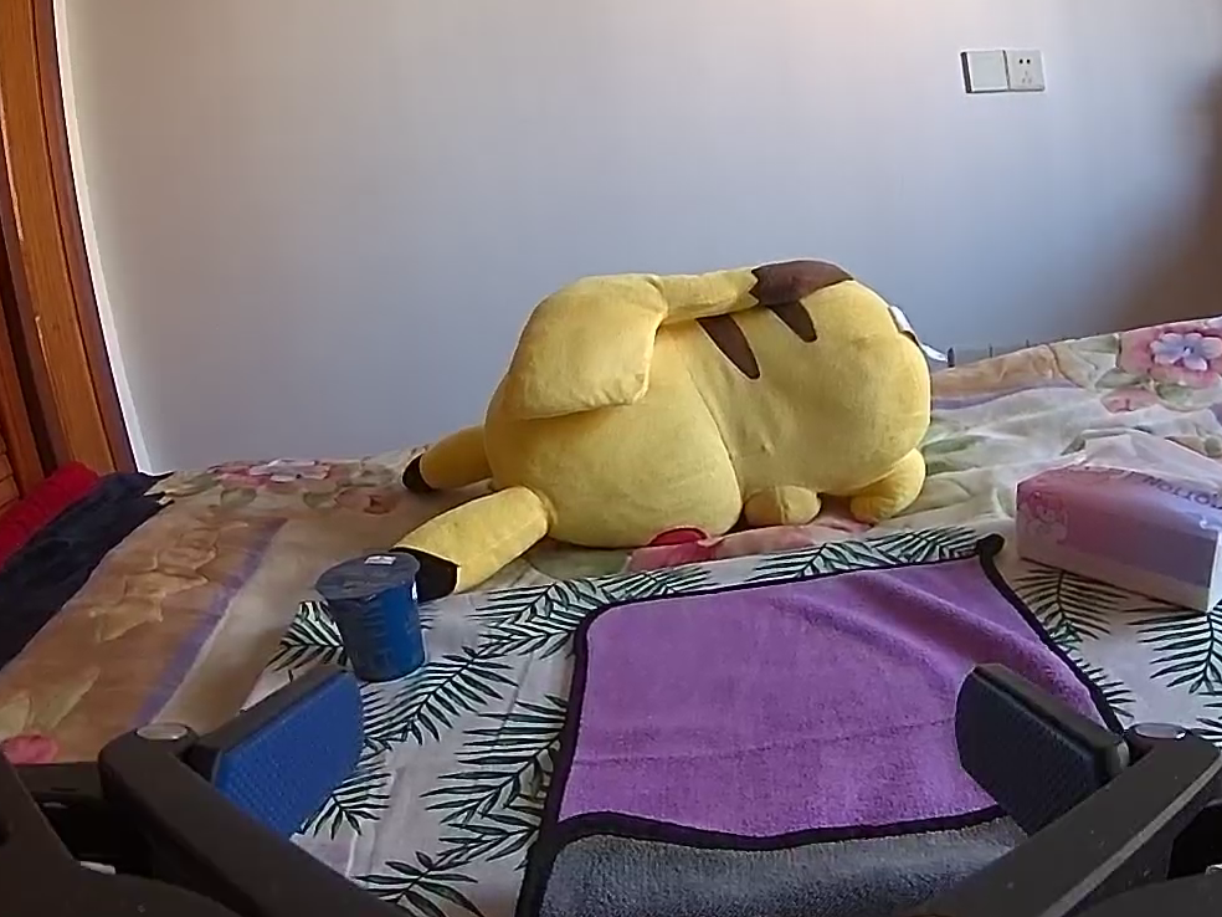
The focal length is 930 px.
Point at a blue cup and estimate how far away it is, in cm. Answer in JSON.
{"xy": [375, 621], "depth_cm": 54.6}
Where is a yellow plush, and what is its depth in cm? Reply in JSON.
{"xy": [720, 408], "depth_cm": 76.2}
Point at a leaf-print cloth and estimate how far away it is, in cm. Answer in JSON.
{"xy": [472, 756], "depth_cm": 47.1}
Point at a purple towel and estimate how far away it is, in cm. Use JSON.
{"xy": [789, 693], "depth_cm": 49.4}
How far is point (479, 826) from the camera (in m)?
0.415
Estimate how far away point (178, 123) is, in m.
1.626
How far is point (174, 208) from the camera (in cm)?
168.3
